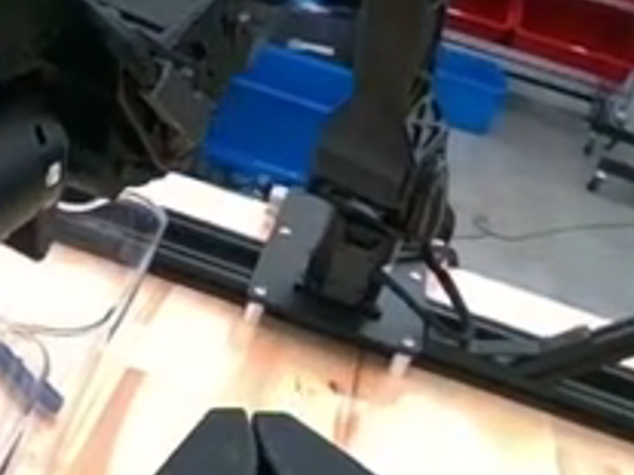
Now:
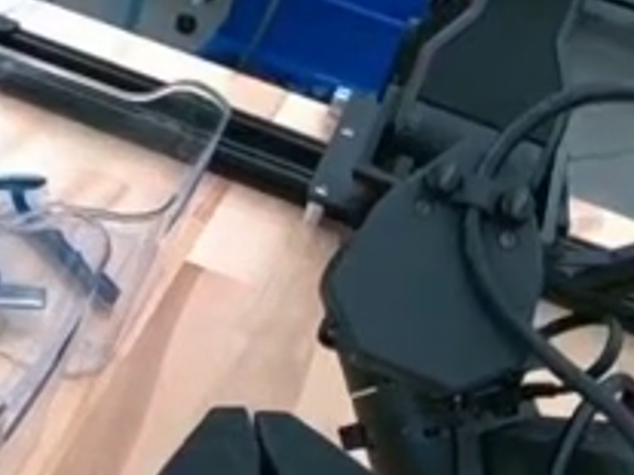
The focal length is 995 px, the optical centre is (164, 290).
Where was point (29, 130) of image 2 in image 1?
out of view
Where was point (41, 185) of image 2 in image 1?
out of view
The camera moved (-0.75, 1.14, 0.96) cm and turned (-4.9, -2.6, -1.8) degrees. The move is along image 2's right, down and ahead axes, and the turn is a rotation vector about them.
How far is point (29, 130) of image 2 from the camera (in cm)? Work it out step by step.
In image 1: out of view, so can't triangulate
Depth ≈ 69.4 cm
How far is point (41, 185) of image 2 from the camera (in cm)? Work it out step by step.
In image 1: out of view, so can't triangulate
Depth ≈ 61.7 cm
